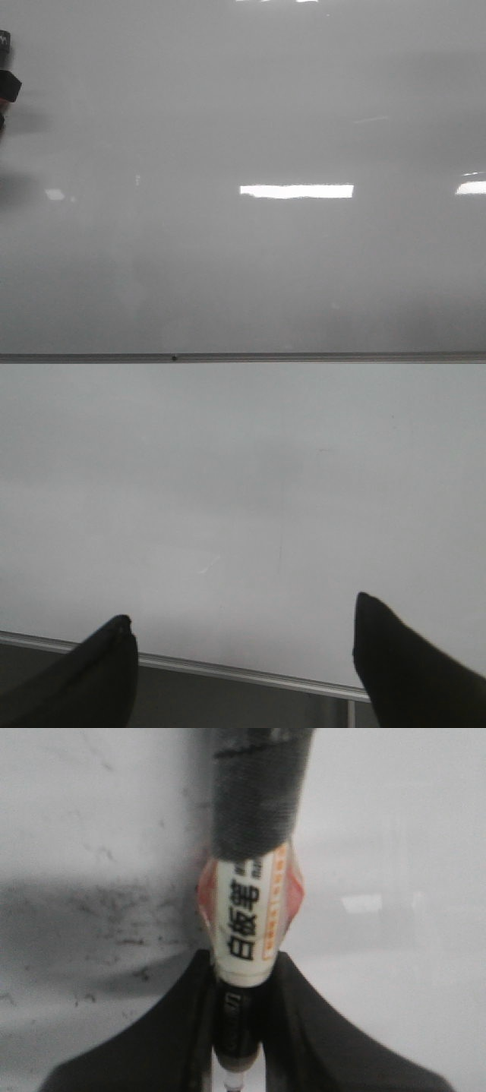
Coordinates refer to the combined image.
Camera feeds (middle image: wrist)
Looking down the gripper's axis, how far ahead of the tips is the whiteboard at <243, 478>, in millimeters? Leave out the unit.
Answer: 205
